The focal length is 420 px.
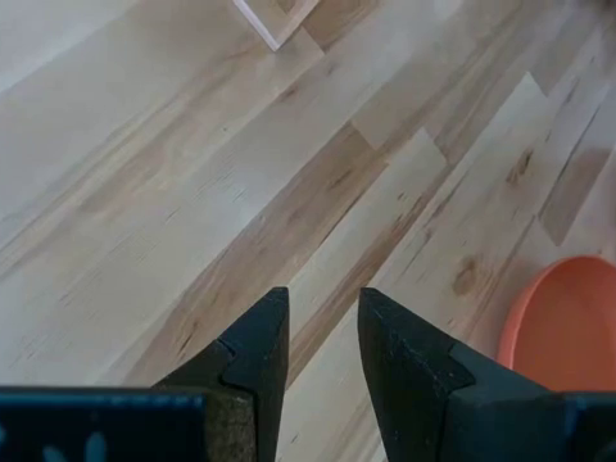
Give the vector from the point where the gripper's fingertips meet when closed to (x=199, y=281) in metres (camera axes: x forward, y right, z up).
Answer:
(0.126, -0.068, -0.009)

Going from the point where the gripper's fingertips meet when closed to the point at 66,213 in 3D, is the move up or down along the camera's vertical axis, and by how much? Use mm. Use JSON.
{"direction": "up", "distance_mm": 29}

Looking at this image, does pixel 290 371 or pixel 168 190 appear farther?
pixel 290 371

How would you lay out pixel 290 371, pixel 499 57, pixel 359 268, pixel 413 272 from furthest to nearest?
pixel 499 57, pixel 413 272, pixel 359 268, pixel 290 371

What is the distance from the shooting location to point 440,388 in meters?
0.063

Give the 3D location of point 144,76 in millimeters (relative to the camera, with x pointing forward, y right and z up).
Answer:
(232, -93, 88)

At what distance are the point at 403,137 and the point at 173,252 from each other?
7.42 inches

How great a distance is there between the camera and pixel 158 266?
226mm

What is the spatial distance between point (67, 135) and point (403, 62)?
24.2cm

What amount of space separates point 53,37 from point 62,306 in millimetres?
140

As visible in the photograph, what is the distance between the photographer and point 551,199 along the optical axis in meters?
0.390

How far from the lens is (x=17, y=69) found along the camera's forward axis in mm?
203

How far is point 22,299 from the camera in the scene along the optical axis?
0.639 ft

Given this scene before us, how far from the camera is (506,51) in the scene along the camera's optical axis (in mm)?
382

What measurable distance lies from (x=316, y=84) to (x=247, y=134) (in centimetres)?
6.5

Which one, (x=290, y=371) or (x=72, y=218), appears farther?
(x=290, y=371)

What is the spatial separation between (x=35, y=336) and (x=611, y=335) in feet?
1.510

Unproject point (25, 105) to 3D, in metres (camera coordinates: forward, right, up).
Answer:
(0.203, -0.143, 0.063)

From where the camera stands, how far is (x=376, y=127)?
0.305 metres

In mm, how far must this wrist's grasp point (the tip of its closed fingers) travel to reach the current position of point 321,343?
166

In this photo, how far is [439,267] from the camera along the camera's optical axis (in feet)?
1.049

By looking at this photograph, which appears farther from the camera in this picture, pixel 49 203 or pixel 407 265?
pixel 407 265

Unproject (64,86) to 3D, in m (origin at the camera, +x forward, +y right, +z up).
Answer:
(0.212, -0.128, 0.076)

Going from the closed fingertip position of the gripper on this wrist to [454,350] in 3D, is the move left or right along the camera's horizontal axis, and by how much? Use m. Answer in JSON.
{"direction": "right", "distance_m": 0.020}

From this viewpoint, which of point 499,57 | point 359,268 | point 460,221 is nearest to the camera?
point 359,268

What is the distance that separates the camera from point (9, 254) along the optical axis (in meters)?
0.194

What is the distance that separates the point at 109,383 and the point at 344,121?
0.218 meters
